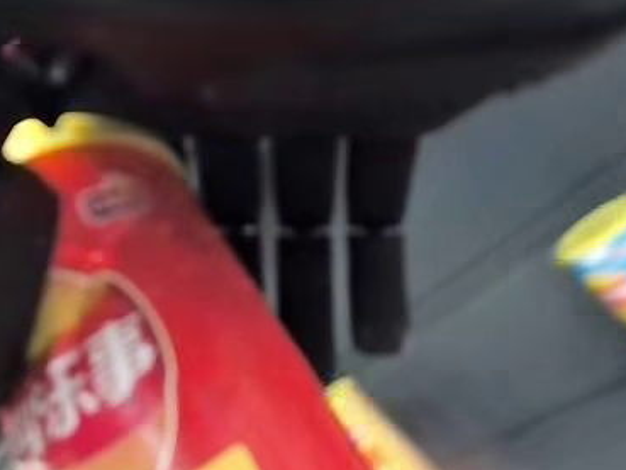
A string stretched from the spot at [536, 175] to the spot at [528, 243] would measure 6.9 cm.
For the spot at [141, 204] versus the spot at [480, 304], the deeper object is the spot at [480, 304].
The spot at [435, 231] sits 56.9 cm from the camera.
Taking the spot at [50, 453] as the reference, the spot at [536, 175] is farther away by 43.3 cm.
